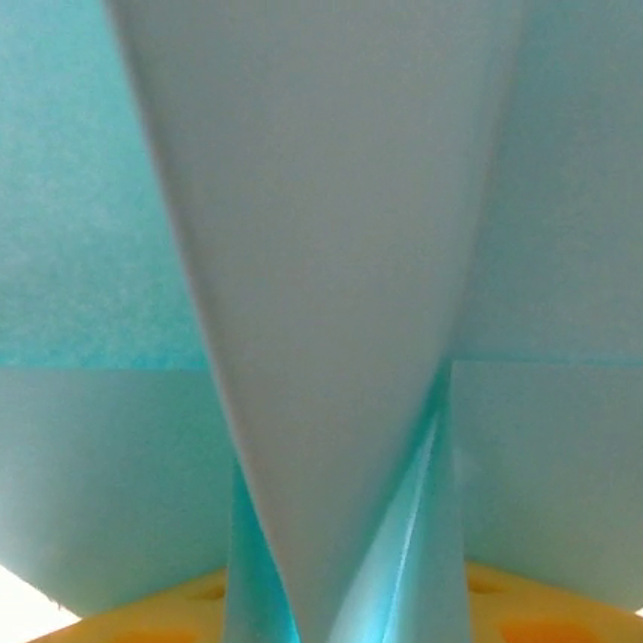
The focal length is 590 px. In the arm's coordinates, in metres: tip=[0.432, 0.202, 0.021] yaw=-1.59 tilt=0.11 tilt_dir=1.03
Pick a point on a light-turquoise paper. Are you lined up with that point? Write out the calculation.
Light-turquoise paper: at (636, 383)
Spot straight below the gripper: (349, 585)
Error right in the picture: about 0.039 m
Error up in the picture: about 0.034 m
Picture right, in the arm's axes = (cos(yaw), sin(yaw)) = (cos(-1.59), sin(-1.59)) = (-0.019, -1.000)
Picture up, in the arm's axes = (-sin(yaw), cos(yaw)) = (1.000, -0.019)
Move = error right * picture right + error up * picture up = 0.039 * (-0.019, -1.000) + 0.034 * (1.000, -0.019) = (0.033, -0.040) m
New position = tip + move = (0.432, 0.202) + (0.033, -0.040) = (0.465, 0.162) m
Distance to move = sqrt(0.033^2 + (-0.040)^2) = 0.052 m
Lined up (within 0.02 m)? 0.052 >= 0.02, so no
